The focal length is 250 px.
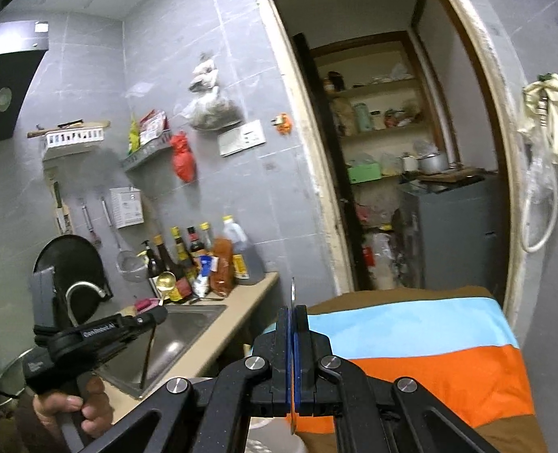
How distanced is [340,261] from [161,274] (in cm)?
66.7

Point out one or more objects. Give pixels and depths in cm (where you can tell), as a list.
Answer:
- stainless steel sink (175, 340): 62.5 cm
- flat silver metal utensil (293, 296)

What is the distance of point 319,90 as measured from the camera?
145.9 centimetres

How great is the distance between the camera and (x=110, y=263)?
805 millimetres

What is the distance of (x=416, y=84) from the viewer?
156.0cm

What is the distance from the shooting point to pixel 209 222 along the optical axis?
0.97 metres

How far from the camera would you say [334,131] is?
60.35 inches

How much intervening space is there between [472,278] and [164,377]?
4.586ft

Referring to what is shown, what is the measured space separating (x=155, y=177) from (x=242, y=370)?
111.9 cm

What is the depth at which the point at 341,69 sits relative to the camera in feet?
5.90

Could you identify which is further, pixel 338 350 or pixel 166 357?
pixel 166 357

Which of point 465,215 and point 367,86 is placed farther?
point 367,86

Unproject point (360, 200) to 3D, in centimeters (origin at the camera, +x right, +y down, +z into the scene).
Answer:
(68.3, -22.6, 201.8)

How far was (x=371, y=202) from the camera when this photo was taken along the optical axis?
1983mm

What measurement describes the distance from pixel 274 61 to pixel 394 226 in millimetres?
1460

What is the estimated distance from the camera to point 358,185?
2.00 meters

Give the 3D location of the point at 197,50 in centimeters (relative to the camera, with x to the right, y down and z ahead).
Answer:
(-32.7, -71.7, 78.2)

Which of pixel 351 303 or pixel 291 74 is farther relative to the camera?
pixel 291 74
